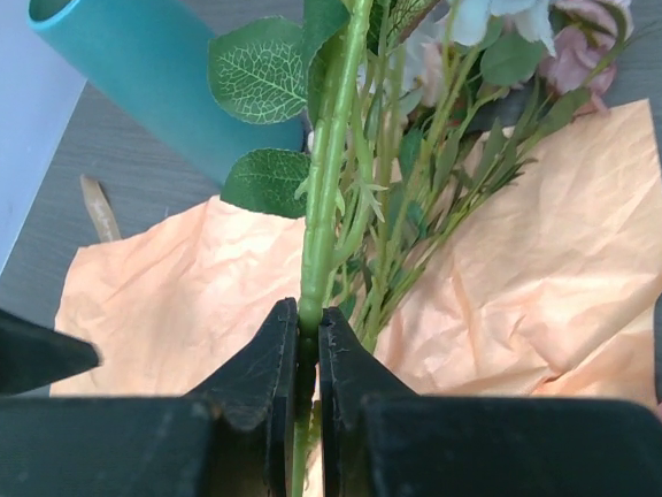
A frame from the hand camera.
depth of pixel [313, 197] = 123 millimeters
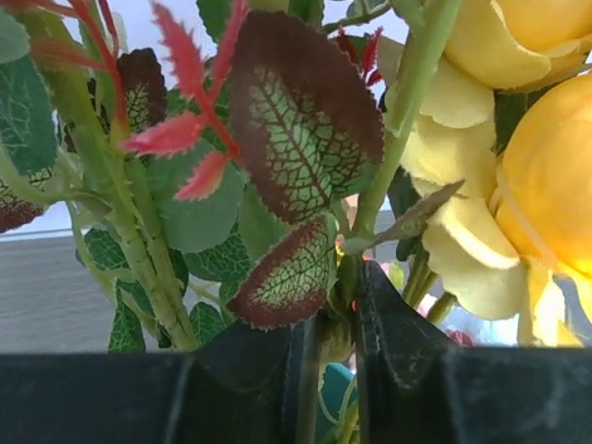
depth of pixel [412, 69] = 85 millimeters
